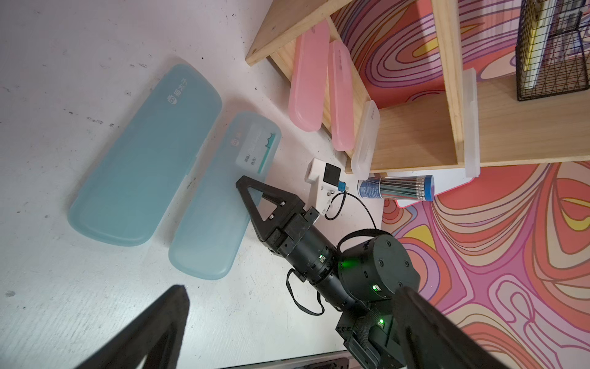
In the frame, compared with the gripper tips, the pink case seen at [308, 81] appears higher.
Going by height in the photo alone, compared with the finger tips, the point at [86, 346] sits lower.
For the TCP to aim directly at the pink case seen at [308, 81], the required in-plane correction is 21 mm to the right and 71 mm up.
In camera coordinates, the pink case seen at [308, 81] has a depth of 354 mm.
